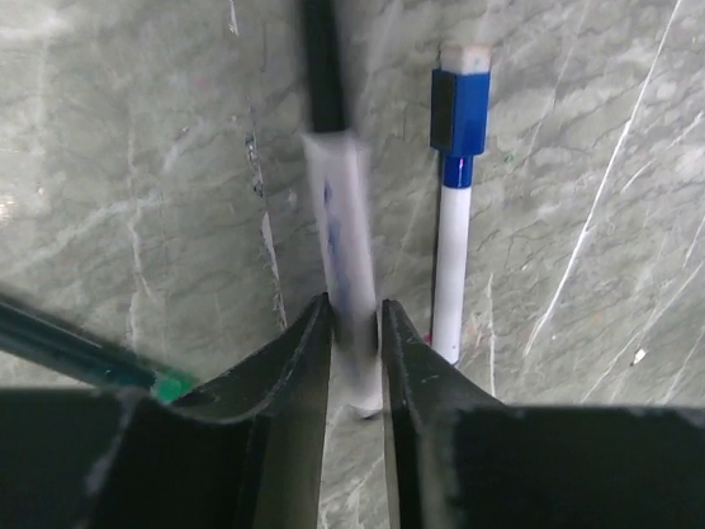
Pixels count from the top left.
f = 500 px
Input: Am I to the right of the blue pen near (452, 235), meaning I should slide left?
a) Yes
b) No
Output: b
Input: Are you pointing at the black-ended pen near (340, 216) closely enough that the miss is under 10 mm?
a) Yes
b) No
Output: b
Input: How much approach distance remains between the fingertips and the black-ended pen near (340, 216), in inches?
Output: 0.3 in.
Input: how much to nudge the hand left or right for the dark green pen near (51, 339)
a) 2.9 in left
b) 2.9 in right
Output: a
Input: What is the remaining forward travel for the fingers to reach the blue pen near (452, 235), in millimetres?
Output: 21 mm.
